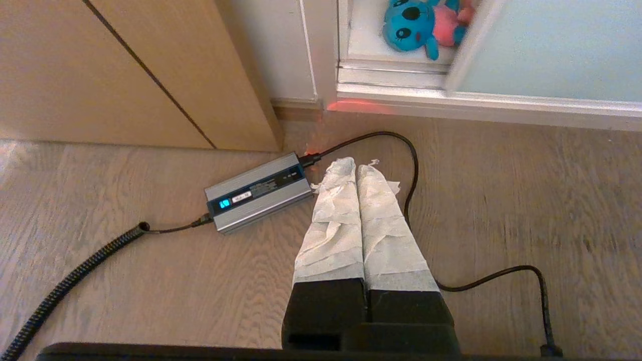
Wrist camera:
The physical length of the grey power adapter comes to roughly 225 mm.
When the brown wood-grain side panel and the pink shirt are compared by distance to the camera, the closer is the brown wood-grain side panel.
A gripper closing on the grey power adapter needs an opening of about 107 mm.
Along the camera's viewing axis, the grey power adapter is 719 mm out.
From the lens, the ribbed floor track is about 777 mm away.
